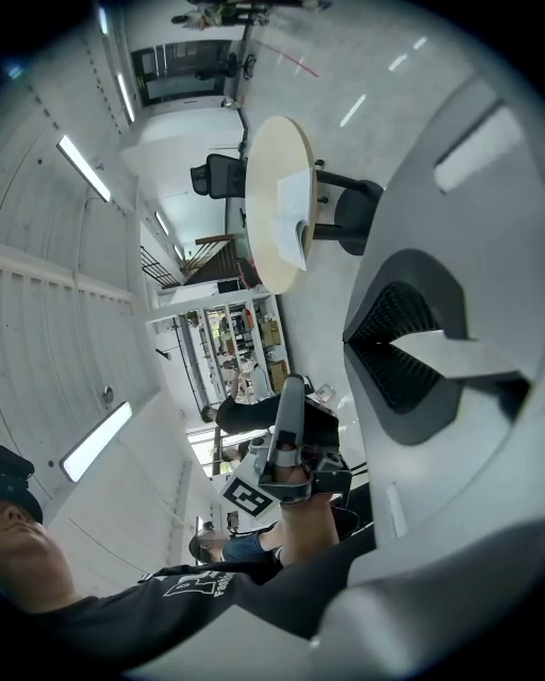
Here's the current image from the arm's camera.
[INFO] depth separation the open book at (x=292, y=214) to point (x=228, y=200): 3.8 meters
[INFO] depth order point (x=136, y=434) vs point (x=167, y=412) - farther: point (x=167, y=412)
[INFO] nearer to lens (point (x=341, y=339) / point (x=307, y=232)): point (x=307, y=232)
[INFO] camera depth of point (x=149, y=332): 2.8 meters
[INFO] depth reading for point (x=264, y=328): 2.8 meters
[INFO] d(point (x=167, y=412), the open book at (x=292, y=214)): 3.8 meters
